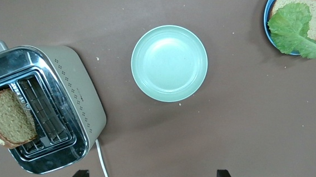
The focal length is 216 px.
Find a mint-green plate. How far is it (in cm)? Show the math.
Position in the image: (169, 63)
Endpoints: (169, 25), (169, 102)
Size in pixels = 102 - 25 = 77 px
Real size ≈ 20.1 cm
Distance from the camera = focal length * real size / size in pixels = 216 * 20.1 / 77 = 56.4 cm
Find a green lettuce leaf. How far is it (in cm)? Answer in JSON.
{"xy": [291, 32], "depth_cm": 53.4}
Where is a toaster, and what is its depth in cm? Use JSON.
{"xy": [79, 99], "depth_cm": 45.0}
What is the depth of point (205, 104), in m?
0.613
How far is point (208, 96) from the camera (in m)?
0.608
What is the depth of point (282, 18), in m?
0.529
